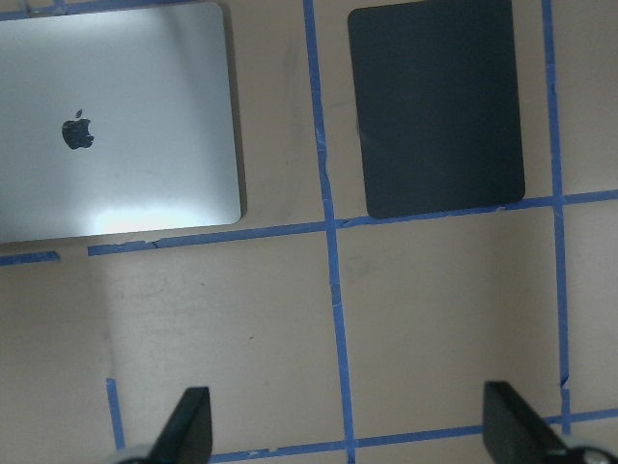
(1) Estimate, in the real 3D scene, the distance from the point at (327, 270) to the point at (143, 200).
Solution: 20.2 cm
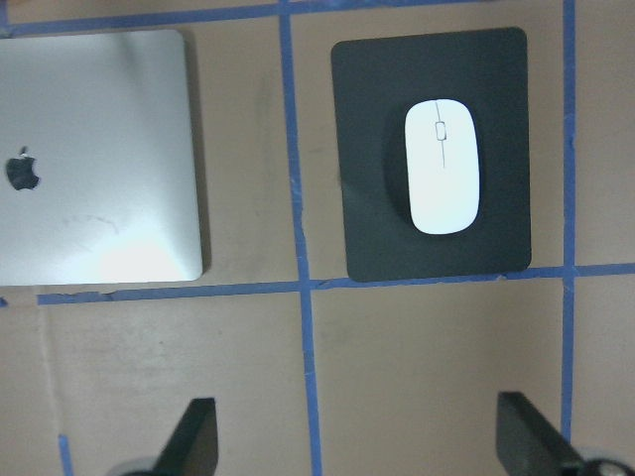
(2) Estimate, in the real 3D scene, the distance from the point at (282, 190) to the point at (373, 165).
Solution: 8.4 cm
